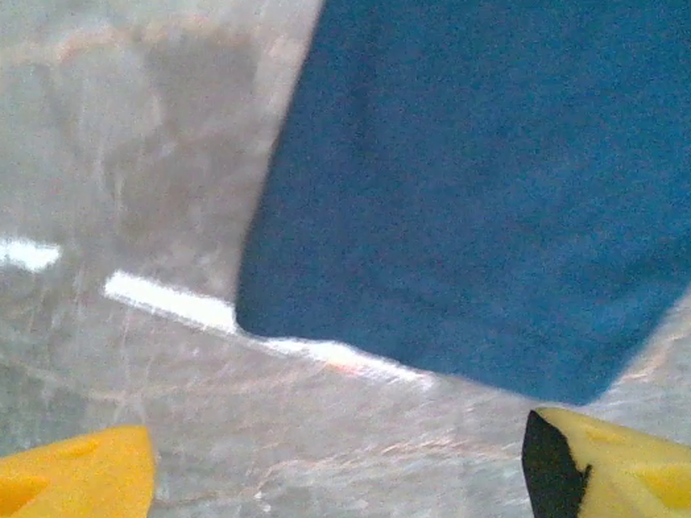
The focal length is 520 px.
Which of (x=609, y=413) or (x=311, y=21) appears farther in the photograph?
(x=609, y=413)

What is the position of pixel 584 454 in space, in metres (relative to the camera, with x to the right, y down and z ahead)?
(0.034, 0.027, 0.074)

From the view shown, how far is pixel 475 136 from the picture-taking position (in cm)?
16.9

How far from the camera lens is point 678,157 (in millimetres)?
193

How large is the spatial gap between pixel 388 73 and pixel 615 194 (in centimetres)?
9.8

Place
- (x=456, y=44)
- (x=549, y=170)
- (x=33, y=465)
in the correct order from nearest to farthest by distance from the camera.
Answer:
(x=33, y=465), (x=456, y=44), (x=549, y=170)

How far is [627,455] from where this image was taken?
0.238ft

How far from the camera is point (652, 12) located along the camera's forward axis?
175 millimetres

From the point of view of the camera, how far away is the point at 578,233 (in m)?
0.192

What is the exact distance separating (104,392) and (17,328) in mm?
34

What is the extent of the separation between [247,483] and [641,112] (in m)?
0.199

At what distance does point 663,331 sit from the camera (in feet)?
0.746

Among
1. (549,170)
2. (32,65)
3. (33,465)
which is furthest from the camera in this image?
(549,170)

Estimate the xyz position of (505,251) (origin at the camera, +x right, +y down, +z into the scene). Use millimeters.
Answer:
(57, -3, 187)

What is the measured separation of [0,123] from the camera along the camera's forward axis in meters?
0.139

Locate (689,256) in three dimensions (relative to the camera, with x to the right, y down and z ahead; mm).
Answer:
(138, -1, 211)

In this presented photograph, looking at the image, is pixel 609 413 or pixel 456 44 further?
pixel 609 413

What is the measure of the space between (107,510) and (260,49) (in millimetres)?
124

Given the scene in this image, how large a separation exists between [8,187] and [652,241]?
0.736ft

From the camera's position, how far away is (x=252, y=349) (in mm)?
181

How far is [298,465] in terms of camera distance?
0.203 m

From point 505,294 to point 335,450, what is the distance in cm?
8.9

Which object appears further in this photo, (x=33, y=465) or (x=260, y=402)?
(x=260, y=402)
